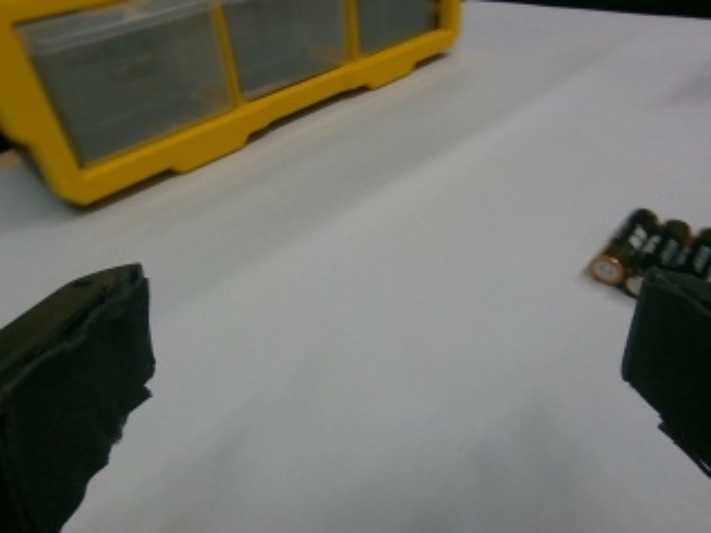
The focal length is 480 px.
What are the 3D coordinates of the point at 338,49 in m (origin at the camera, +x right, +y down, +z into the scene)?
(-0.014, -0.180, 0.399)

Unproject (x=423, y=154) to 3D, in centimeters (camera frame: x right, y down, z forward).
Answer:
(4.5, -7.5, 32.3)

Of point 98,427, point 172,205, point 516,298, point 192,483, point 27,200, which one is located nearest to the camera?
point 98,427

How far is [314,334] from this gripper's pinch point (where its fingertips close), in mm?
94

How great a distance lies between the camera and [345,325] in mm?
205

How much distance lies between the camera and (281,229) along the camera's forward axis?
10.46 inches

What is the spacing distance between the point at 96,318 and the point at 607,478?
0.15 meters

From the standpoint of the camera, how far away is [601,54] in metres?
0.45

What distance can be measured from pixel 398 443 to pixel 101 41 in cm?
26.7

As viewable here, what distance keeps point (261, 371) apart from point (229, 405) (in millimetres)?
18

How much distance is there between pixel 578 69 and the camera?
16.72 inches

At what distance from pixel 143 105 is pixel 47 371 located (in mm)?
280

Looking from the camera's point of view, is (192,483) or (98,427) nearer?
(98,427)

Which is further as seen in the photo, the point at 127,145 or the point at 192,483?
the point at 127,145

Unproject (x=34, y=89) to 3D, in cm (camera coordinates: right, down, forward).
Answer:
(-17.0, -9.4, 24.9)

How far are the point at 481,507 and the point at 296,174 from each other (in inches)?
8.97

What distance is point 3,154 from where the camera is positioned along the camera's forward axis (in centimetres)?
39.0

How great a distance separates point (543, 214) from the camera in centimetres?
25.9

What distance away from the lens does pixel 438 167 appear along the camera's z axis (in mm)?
306

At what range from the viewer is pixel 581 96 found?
37.8 centimetres

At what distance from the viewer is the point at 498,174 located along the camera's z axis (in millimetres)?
296

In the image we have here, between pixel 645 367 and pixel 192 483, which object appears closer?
pixel 645 367

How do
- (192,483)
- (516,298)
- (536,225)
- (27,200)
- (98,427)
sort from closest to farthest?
1. (98,427)
2. (192,483)
3. (516,298)
4. (536,225)
5. (27,200)

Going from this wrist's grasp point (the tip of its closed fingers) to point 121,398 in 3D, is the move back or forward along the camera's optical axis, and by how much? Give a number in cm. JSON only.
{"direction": "back", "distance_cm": 3.6}

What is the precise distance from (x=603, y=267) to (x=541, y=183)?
8.7cm

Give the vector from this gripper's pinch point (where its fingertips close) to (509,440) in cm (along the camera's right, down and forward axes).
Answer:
(4.4, 5.0, 4.6)

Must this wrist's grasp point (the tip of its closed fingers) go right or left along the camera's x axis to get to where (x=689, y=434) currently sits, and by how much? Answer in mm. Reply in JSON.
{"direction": "right", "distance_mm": 48}
